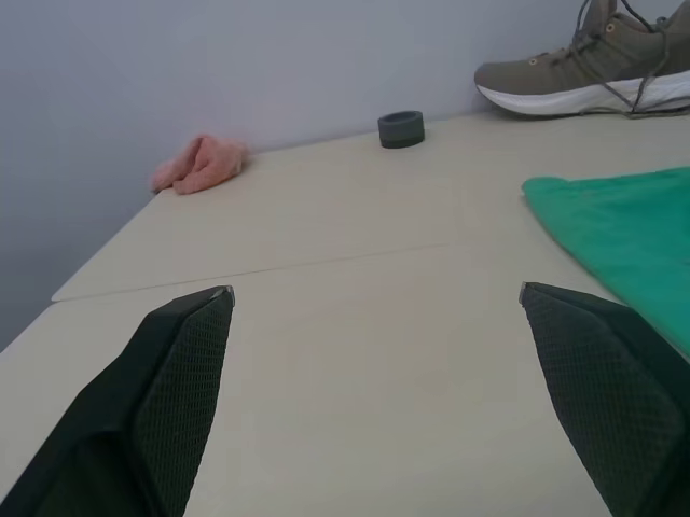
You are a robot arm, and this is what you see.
<question>Where along the depth axis is the point at [128, 366], counting from the camera?</question>
<answer>~0.065 m</answer>
<question>Please tell me the depth of the point at [601, 439] as seen from the camera.</question>
<answer>~0.072 m</answer>
<question>Which is the more faraway one, the point at [569, 273] or the point at [658, 70]?</question>
<answer>the point at [658, 70]</answer>
<question>Give me the depth of the point at [538, 308].</question>
<answer>~0.096 m</answer>
<question>Depth estimate for the point at [111, 290], please.</question>
<answer>~0.397 m</answer>
